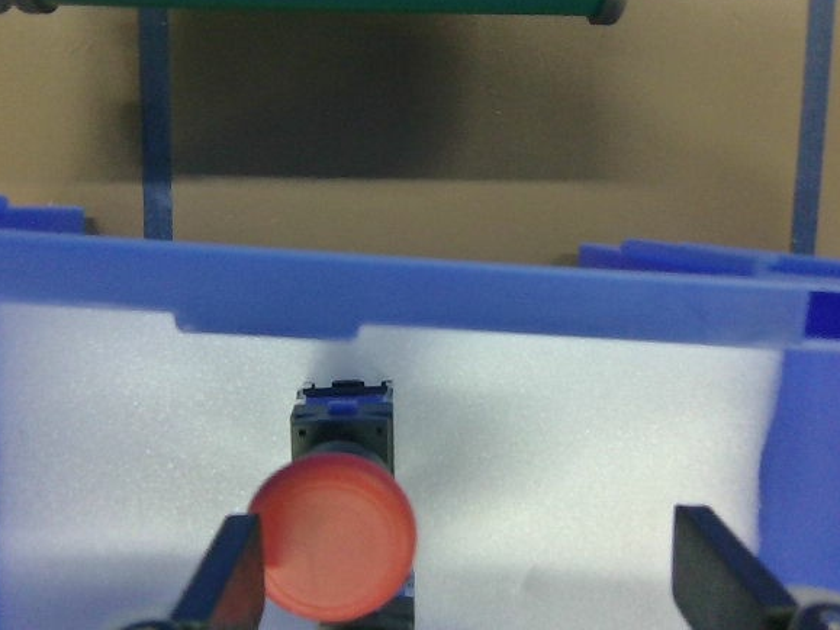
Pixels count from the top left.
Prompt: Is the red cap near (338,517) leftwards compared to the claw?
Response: Yep.

